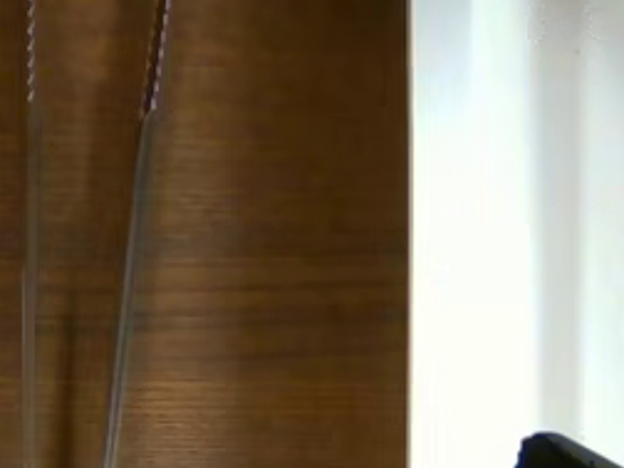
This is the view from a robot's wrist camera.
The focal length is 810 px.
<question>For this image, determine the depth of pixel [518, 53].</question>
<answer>0.28 metres</answer>
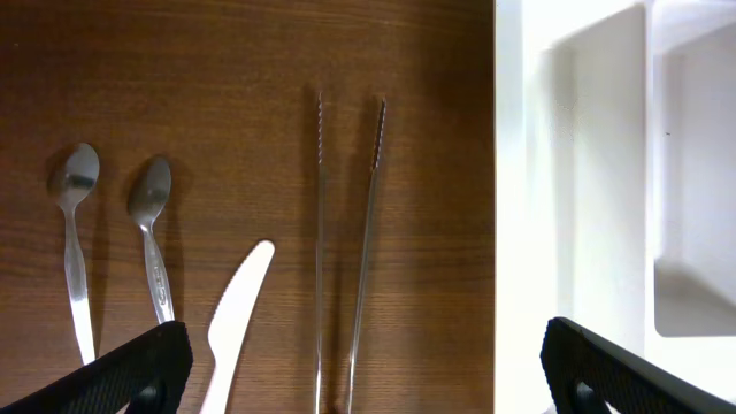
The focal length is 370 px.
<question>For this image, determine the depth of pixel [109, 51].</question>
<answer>0.23 metres</answer>
